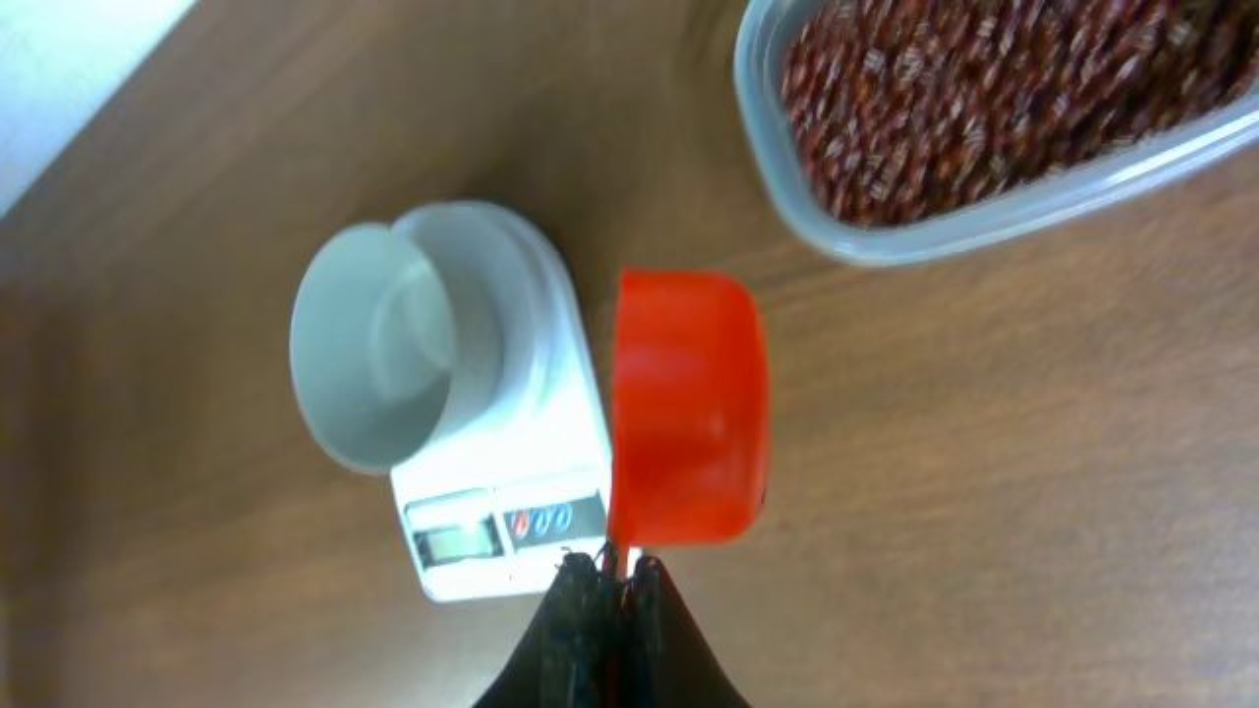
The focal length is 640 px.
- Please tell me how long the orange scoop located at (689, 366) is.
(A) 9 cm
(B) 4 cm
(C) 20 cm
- (B) 4 cm
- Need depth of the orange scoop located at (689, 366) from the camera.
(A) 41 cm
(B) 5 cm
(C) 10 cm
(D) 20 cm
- (C) 10 cm
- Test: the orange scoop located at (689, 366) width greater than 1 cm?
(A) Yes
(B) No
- (A) Yes
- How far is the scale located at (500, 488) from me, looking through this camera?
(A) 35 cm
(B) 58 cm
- (A) 35 cm
